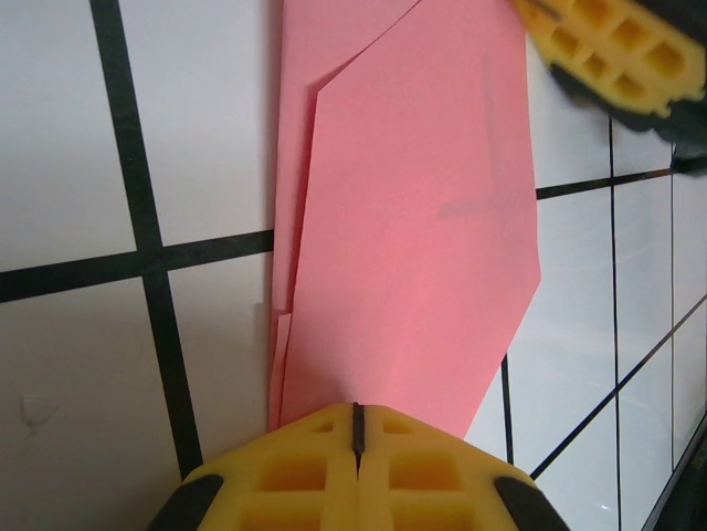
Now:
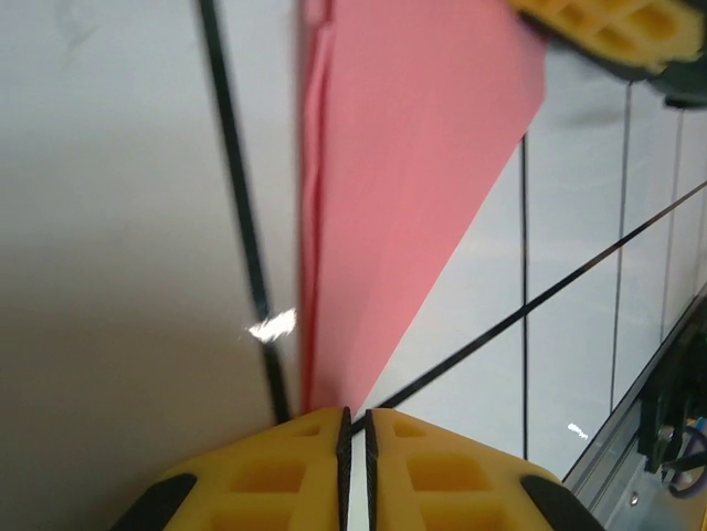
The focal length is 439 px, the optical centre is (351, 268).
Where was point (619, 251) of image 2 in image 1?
[615, 398]
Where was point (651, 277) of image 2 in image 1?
[654, 408]
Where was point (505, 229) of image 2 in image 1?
[486, 427]
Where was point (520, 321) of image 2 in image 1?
hidden
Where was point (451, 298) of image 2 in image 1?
hidden
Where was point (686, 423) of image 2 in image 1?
out of view
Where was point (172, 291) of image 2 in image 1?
out of view
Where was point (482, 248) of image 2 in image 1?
hidden
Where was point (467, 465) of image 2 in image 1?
on the gripper
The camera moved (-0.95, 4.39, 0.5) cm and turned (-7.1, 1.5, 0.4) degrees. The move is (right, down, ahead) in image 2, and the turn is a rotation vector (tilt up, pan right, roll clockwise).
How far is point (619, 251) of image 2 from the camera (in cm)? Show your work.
In image 1: (615, 398)
Lens distortion: small
Corrected for the turn = (615, 398) rotated by (7.1, -1.5, -0.4) degrees = (593, 337)
Parallax in y = 337 - 251 = 86 px
Pixels from centre = 337 - 268 = 69 px
Depth = (focal length * move down - pixels from centre * move ahead) / parallax = (439 * 4.39 - 69 * 0.5) / 86 = (1927.21 - 34.5) / 86 = 1892.71 / 86 = 22.0 cm
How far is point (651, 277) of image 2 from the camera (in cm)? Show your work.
In image 1: (654, 408)
Lens distortion: small
Corrected for the turn = (654, 408) rotated by (7.1, -1.5, -0.4) degrees = (629, 346)
Parallax in y = 346 - 277 = 69 px
Pixels from centre = 346 - 268 = 78 px
Depth = (focal length * move down - pixels from centre * move ahead) / parallax = (439 * 4.39 - 78 * 0.5) / 69 = (1927.21 - 39) / 69 = 1888.21 / 69 = 27.4 cm
